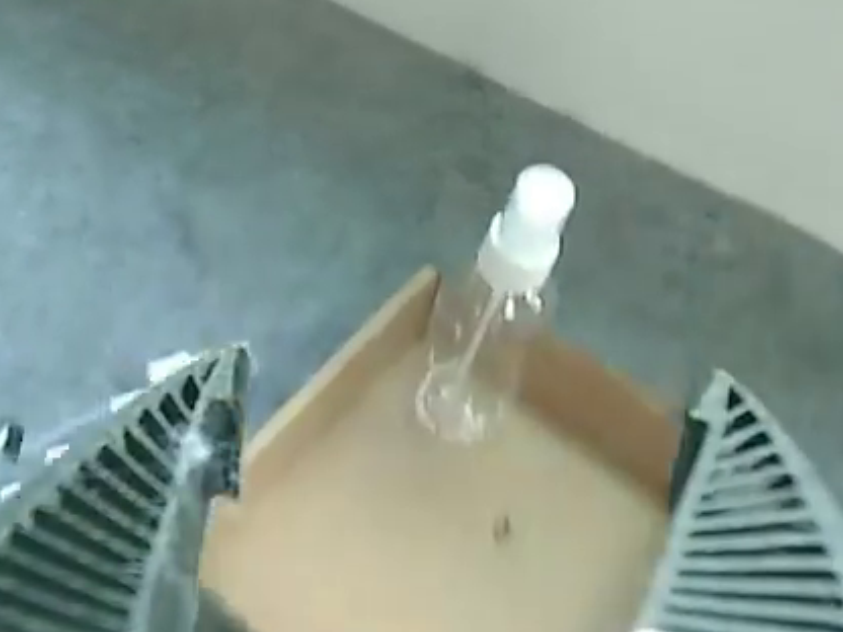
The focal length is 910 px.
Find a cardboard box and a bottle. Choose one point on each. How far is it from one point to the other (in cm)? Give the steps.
Cardboard box: at (386, 554), depth: about 33.2 cm
Bottle: at (489, 314), depth: about 30.1 cm
Offset across the image: about 9.6 cm
Depth offset = 33.2 - 30.1 = 3.1 cm
Distance = sqrt(offset across the image^2 + depth offset^2) = sqrt(9.6^2 + 3.1^2) = 10.1 cm
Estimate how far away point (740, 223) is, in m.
0.448
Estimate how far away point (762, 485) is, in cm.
10.1
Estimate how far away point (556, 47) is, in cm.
46.7
